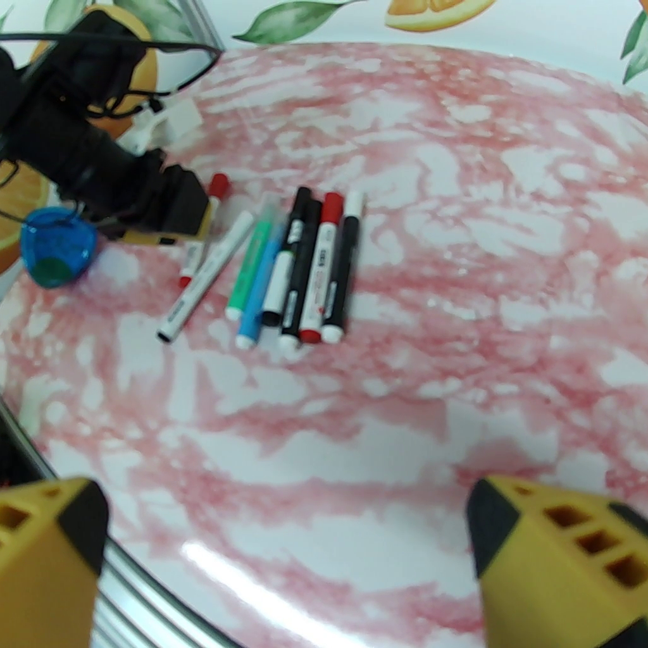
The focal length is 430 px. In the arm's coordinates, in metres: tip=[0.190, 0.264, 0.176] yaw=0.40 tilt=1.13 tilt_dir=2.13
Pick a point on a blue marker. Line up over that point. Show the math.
Blue marker: pixel (247, 338)
Where the gripper would land: (384, 543)
Offset right in the image: about -0.088 m
Offset up in the image: about 0.158 m
Image right, in the arm's axes = (cos(yaw), sin(yaw)) = (cos(0.40), sin(0.40)) = (0.921, 0.389)
Image up, in the arm's axes = (-sin(yaw), cos(yaw)) = (-0.389, 0.921)
Move = offset right * image right + offset up * image up = -0.088 * (0.921, 0.389) + 0.158 * (-0.389, 0.921) = (-0.143, 0.111) m
New position = tip + move = (0.190, 0.264) + (-0.143, 0.111) = (0.047, 0.375) m
Length of the move = sqrt((-0.143)^2 + 0.111^2) = 0.181 m
Lined up before the move (within 0.02 m)? 0.181 >= 0.02, so no
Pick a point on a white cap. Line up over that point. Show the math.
White cap: pixel (354, 205)
Where the gripper would land: (384, 543)
Offset right in the image: about 0.009 m (measured parallel to the ground, though from here the point appears left of the landing spot)
Offset up in the image: about 0.267 m
Image right, in the arm's axes = (cos(yaw), sin(yaw)) = (cos(0.40), sin(0.40)) = (0.921, 0.389)
Image up, in the arm's axes = (-sin(yaw), cos(yaw)) = (-0.389, 0.921)
Move = offset right * image right + offset up * image up = 0.009 * (0.921, 0.389) + 0.267 * (-0.389, 0.921) = (-0.096, 0.249) m
New position = tip + move = (0.190, 0.264) + (-0.096, 0.249) = (0.094, 0.513) m
Length of the move = sqrt((-0.096)^2 + 0.249^2) = 0.267 m
Lined up before the move (within 0.02 m)? 0.267 >= 0.02, so no
